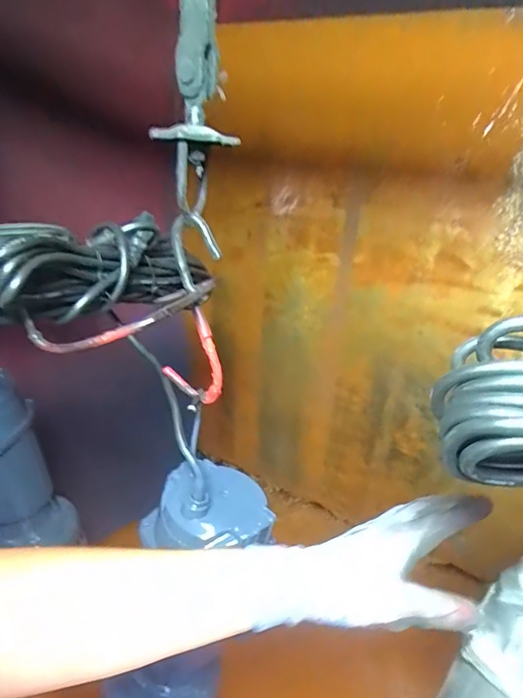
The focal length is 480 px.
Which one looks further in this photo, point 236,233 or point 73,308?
point 236,233

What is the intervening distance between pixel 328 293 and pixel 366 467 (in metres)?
0.507

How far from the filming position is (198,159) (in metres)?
0.441

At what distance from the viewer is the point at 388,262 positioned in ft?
3.708

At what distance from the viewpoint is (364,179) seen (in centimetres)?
112.8

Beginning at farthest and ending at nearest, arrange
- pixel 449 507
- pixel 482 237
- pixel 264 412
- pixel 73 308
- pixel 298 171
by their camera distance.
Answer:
pixel 264 412 → pixel 298 171 → pixel 482 237 → pixel 73 308 → pixel 449 507

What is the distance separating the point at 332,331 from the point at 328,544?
36.33 inches

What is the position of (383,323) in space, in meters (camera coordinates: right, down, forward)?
(0.296, -0.057, 1.170)

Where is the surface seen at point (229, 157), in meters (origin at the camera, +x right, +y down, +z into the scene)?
(-0.076, -0.467, 1.260)

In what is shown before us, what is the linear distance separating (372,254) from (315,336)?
26.6 centimetres

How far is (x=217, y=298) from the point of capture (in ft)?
4.555

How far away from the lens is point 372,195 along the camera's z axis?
112.0 cm

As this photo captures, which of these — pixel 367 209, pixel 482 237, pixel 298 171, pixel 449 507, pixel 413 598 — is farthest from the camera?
pixel 298 171

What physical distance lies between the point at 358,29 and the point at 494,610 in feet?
3.797

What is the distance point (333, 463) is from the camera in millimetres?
1415

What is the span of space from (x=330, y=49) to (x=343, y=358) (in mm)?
688

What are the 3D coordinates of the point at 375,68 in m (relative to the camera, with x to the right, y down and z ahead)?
(0.257, -0.617, 1.148)

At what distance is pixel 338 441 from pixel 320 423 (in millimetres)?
75

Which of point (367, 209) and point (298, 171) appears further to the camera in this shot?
point (298, 171)

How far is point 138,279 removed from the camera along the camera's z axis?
0.519 m

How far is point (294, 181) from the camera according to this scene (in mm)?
1252

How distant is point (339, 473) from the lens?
4.651 ft

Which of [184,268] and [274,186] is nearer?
[184,268]
